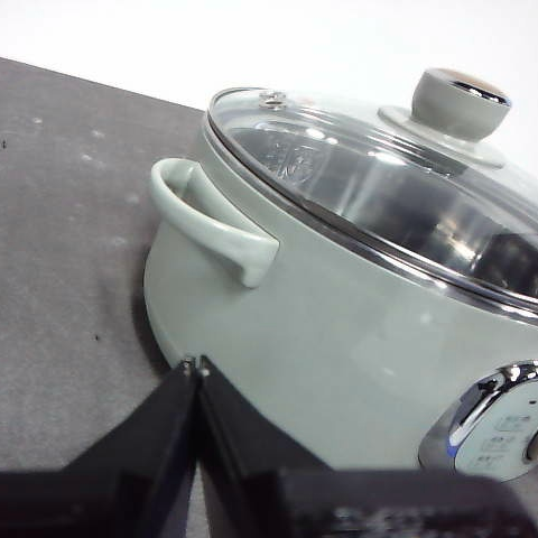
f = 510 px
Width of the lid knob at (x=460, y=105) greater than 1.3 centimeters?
Yes
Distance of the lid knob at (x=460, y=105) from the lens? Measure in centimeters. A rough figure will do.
25 centimeters
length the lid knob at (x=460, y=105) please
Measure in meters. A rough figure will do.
0.04 meters
